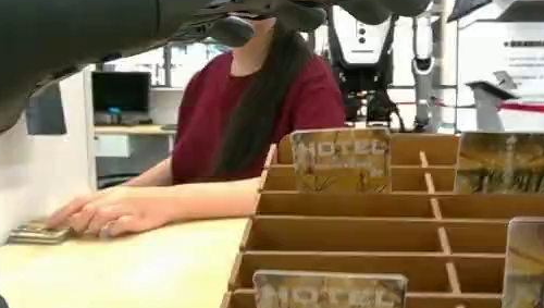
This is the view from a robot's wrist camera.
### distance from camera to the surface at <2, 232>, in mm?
544 millimetres

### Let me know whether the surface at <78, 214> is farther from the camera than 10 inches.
Yes

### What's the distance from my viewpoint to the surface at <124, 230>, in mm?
565 millimetres

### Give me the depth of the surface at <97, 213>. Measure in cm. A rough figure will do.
56 centimetres

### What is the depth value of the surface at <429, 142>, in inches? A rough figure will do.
12 inches

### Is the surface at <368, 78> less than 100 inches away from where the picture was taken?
Yes

